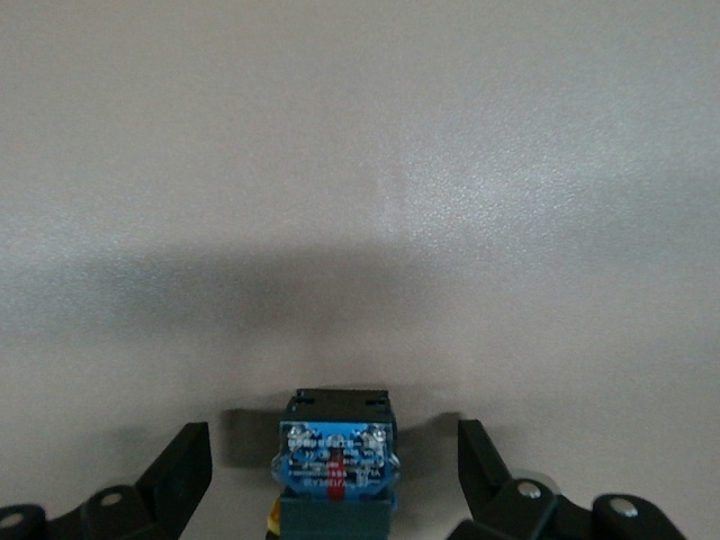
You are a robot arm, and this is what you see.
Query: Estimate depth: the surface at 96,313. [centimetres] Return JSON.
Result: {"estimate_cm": 14.7}
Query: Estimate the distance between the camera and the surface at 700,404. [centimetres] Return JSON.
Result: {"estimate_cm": 14.6}
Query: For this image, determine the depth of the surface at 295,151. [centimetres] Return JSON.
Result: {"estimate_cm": 14.3}
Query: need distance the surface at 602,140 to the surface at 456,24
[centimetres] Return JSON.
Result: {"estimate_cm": 6.0}
